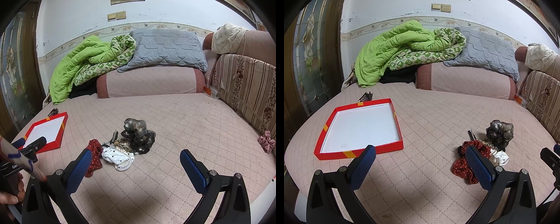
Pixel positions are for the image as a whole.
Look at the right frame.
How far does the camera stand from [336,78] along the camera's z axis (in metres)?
0.793

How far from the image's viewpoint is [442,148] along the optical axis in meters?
0.268

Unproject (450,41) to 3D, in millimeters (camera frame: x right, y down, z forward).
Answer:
(187, -483, 548)

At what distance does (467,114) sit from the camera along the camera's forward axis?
41.6 centimetres

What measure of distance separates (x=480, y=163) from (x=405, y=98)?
1.574 ft

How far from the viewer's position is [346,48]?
774 mm

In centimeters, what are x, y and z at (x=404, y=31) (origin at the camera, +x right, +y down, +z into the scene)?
(-12.3, -61.3, 59.3)

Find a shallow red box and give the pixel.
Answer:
(359, 128)

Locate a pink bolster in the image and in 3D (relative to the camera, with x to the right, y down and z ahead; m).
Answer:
(465, 83), at (0.286, -0.210, 0.624)

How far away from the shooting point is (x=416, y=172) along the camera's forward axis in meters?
0.204

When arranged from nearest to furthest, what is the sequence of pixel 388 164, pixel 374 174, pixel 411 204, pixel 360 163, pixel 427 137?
pixel 360 163
pixel 411 204
pixel 374 174
pixel 388 164
pixel 427 137

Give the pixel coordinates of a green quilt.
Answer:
[404,51]

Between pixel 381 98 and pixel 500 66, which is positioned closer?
pixel 381 98

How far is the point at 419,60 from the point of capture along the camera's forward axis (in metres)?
0.614

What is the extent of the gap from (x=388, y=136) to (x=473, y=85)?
0.611 metres

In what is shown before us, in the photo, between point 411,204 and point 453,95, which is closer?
point 411,204

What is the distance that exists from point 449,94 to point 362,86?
1.807ft

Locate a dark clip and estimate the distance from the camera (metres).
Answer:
(367, 96), 0.447 metres

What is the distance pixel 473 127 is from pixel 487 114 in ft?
0.481

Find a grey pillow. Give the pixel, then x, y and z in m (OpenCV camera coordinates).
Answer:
[485, 51], at (0.466, -0.456, 0.556)

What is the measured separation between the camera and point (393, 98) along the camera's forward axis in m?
0.512

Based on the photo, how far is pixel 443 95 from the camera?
1.900 feet
